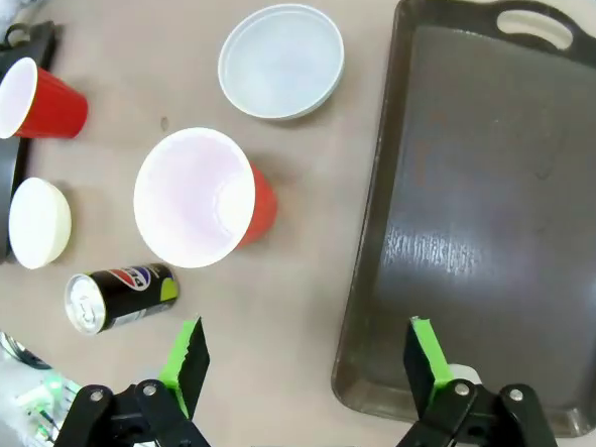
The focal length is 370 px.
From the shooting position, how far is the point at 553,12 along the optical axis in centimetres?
24.6

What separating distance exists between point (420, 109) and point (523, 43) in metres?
0.137

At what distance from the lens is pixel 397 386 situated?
30.7 centimetres

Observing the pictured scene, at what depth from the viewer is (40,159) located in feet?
1.399

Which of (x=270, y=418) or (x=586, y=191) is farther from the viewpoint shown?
(x=270, y=418)

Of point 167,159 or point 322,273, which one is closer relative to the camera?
point 167,159

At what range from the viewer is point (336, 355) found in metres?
0.297

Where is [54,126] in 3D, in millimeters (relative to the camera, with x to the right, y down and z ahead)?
(-291, -116, 360)

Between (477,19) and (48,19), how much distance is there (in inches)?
25.14

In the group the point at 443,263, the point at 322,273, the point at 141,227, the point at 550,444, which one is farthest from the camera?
the point at 322,273

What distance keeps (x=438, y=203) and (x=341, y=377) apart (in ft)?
0.575

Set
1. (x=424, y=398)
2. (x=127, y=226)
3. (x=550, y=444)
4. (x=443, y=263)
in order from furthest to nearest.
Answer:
(x=127, y=226) > (x=443, y=263) > (x=424, y=398) > (x=550, y=444)

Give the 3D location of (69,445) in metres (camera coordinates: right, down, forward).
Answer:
(-0.054, 0.052, 0.062)

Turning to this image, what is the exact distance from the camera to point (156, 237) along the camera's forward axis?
0.258 metres

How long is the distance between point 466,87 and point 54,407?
35.56 inches

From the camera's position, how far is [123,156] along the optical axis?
0.388 m

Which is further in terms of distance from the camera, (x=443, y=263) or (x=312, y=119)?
(x=312, y=119)

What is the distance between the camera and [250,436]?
0.345 meters

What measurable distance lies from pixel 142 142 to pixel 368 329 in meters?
0.310

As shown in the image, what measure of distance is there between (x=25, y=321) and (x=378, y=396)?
50.7 centimetres

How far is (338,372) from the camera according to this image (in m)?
0.299

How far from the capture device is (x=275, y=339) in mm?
340

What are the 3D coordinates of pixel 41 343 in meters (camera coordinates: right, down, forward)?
(-0.378, 0.175, 0.426)
